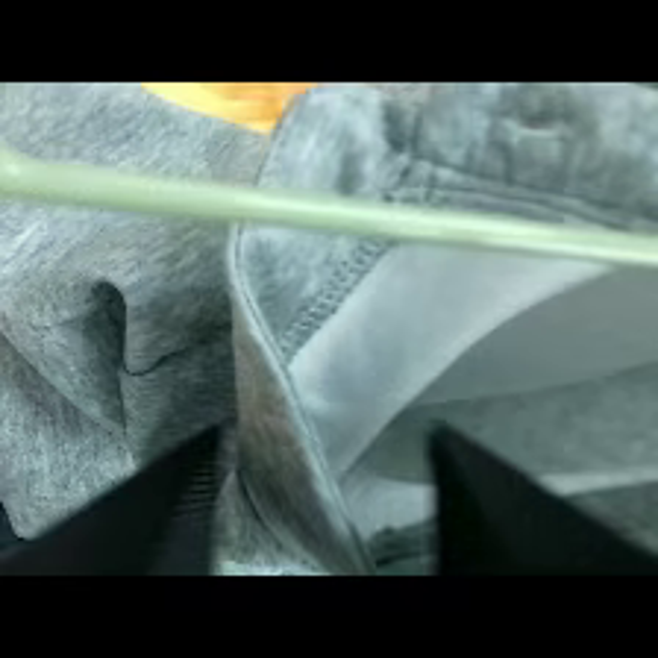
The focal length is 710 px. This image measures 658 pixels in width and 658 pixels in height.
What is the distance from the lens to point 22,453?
0.807ft

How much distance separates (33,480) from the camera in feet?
0.818
